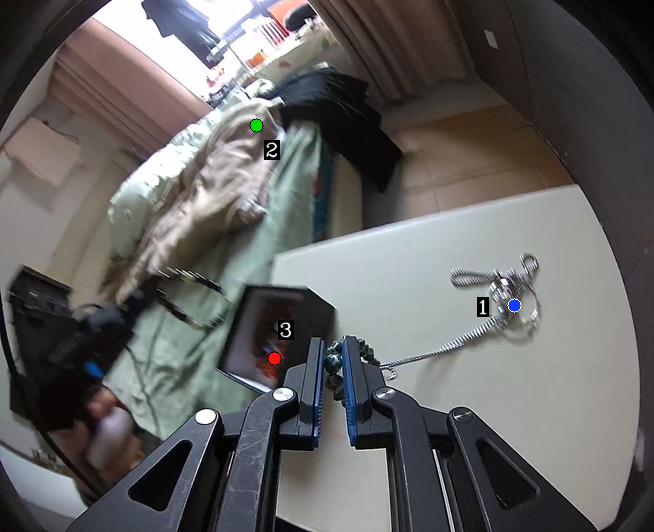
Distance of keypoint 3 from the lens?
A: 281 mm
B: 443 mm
A
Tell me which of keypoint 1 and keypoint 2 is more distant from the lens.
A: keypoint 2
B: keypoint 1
A
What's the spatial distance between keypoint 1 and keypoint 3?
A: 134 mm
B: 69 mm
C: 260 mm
C
